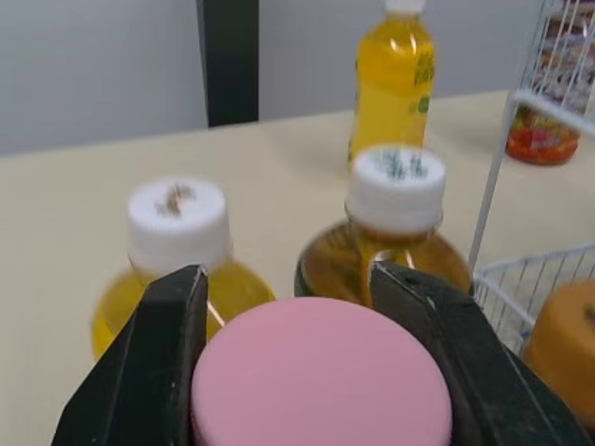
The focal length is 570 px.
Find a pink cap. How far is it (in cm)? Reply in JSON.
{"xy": [321, 425], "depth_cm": 6.4}
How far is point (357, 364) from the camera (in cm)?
7.1
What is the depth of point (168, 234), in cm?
14.6
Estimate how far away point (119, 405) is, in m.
0.06
